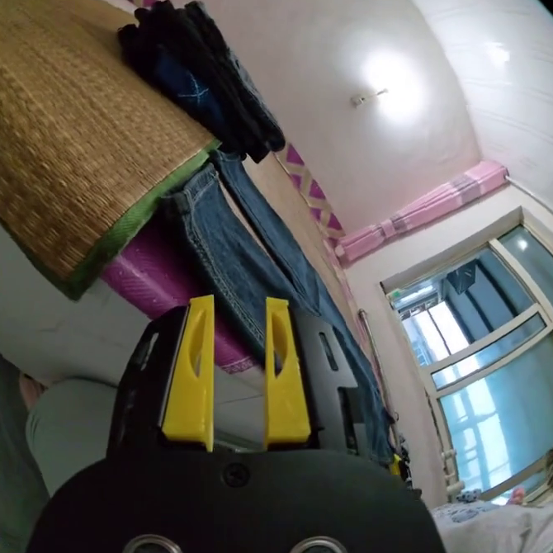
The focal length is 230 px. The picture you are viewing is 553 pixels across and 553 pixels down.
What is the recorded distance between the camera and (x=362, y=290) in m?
2.012

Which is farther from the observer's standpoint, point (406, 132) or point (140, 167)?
point (406, 132)

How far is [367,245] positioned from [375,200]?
487mm

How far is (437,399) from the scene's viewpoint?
1.203 metres

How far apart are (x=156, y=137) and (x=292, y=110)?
77.90 inches

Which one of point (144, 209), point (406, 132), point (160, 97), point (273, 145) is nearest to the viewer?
point (144, 209)

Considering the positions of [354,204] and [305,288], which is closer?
[305,288]

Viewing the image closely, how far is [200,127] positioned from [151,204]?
0.909ft

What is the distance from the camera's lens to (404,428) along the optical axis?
1.124 meters

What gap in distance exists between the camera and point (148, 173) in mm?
193

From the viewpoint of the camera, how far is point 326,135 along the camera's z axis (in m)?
1.875

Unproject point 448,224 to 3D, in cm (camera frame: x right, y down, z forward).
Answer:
(165.8, -52.4, 188.7)

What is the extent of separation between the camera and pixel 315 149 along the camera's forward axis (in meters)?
1.957

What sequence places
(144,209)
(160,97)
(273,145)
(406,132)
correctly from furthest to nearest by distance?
(406,132)
(273,145)
(160,97)
(144,209)

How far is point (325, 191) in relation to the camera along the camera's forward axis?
2210 mm

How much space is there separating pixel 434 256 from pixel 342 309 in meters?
1.438

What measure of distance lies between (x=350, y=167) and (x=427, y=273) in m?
1.186

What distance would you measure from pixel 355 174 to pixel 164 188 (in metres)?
2.269

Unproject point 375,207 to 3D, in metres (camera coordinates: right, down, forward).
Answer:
(1.045, -0.722, 2.285)

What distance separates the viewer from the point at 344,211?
2.335m

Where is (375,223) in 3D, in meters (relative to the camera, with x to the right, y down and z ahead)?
(1.068, -0.579, 2.383)

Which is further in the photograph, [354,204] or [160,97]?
[354,204]

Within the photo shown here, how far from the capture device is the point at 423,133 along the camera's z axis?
5.927 feet
